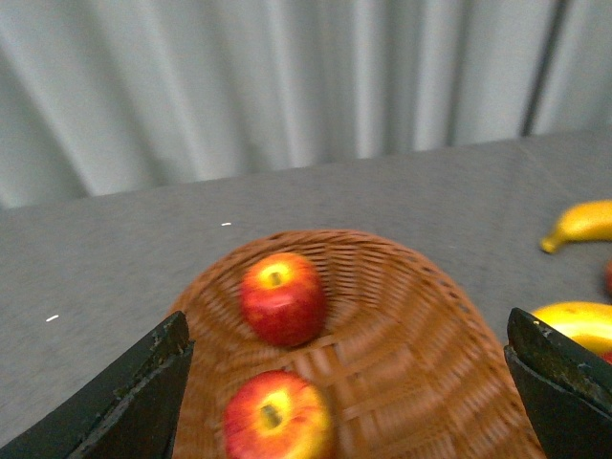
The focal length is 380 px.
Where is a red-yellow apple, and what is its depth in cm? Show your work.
Position in the image: (277, 418)
Edges: (224, 414), (330, 414)
Size in pixels = 330 - 224 = 106 px
Actual size ≈ 6.4 cm
Distance from the camera = focal length * actual size / size in pixels = 380 * 6.4 / 106 = 22.9 cm
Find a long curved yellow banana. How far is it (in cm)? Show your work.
Position in the image: (587, 220)
Edges: (572, 207), (580, 241)
Size in pixels = sqrt((580 - 572)^2 + (241 - 207)^2) = 35 px
Actual size ≈ 3.6 cm
Distance from the camera = focal length * actual size / size in pixels = 380 * 3.6 / 35 = 39.1 cm
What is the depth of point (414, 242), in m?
0.418
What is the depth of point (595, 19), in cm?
47.3
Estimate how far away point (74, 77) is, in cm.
46.6
